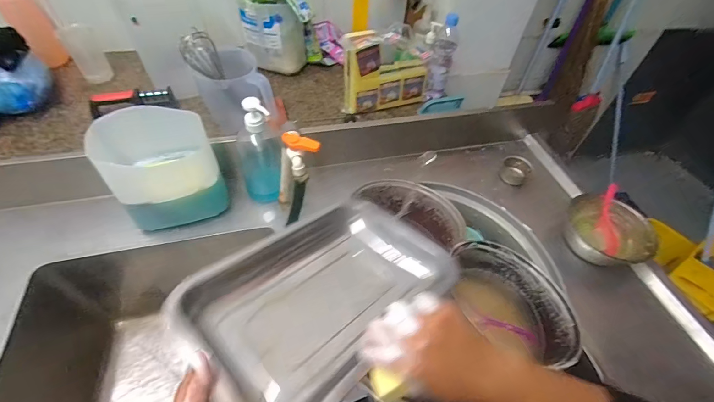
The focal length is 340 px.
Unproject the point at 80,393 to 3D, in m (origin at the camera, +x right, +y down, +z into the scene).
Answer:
(-0.611, 0.424, 0.745)

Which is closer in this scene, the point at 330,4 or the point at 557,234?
the point at 557,234

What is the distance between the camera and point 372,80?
918mm

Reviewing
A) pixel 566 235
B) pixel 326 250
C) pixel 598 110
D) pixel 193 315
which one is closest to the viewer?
pixel 193 315

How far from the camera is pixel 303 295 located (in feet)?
1.41

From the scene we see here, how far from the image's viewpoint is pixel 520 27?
1.09m

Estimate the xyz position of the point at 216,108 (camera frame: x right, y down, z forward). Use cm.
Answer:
(-34.6, -22.7, 83.3)

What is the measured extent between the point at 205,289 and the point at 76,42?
98.2cm

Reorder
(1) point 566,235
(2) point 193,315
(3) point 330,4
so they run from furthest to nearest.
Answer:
(3) point 330,4
(1) point 566,235
(2) point 193,315

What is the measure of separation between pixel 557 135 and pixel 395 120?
42.12 inches

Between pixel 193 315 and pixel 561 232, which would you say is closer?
pixel 193 315

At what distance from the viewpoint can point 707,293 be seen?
130.3 centimetres

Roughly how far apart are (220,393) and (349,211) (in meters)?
0.29

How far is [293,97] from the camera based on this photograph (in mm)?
1004

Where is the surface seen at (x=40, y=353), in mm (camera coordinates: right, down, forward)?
(-606, 292, 646)

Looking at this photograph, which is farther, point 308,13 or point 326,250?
point 308,13

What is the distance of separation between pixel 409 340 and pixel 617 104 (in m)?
1.87

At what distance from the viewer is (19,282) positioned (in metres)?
0.64

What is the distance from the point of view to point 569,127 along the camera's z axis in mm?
1560

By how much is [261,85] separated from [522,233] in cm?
67.0

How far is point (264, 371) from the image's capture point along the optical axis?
1.123ft

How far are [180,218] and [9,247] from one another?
1.049 feet

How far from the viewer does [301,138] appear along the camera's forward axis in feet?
1.79
